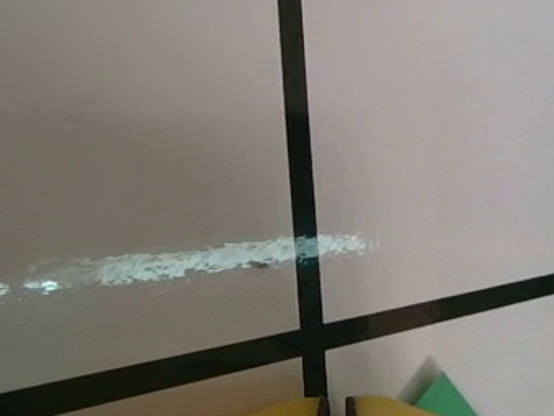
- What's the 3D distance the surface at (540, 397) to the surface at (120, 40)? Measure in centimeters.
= 9.7
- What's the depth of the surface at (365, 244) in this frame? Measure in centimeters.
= 10.0
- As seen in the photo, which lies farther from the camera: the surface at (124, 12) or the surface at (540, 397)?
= surface at (540, 397)
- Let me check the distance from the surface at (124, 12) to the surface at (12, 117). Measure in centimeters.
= 1.9
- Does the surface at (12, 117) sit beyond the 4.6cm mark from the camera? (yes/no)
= Yes
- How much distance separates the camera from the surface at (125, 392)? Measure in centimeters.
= 8.3
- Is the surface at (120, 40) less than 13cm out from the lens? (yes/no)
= Yes
